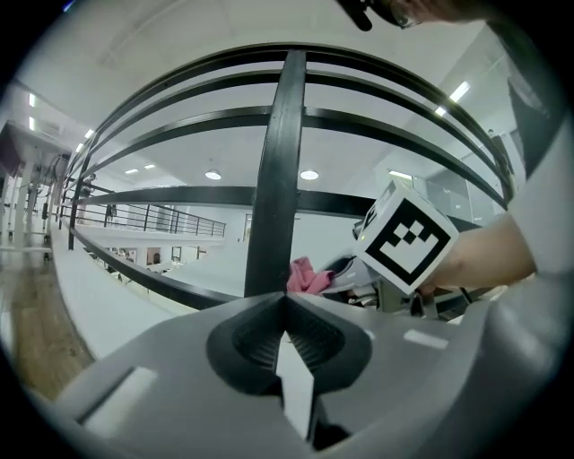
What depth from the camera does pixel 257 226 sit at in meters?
0.18

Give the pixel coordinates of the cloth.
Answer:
(308, 276)

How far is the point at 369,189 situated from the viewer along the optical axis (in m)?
2.88

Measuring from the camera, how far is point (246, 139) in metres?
3.56

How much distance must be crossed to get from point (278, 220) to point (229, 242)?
25.575ft

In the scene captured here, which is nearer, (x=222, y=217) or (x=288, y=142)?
(x=288, y=142)

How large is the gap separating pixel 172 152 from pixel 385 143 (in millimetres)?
5259

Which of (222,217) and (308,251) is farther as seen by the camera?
(222,217)

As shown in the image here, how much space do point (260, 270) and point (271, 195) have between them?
0.333 ft

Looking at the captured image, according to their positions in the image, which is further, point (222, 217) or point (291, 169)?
point (222, 217)

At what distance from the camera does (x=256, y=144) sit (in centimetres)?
381.0

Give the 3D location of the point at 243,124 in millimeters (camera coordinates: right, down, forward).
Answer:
(-83, -213, 228)

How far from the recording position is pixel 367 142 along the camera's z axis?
2.27m

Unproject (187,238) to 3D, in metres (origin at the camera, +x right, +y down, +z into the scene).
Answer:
(-3.551, 0.314, 4.376)

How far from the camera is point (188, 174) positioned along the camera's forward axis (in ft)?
13.65

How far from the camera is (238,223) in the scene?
293.25 inches

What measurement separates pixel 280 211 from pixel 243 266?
156.0cm

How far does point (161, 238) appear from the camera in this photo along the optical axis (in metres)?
3.16
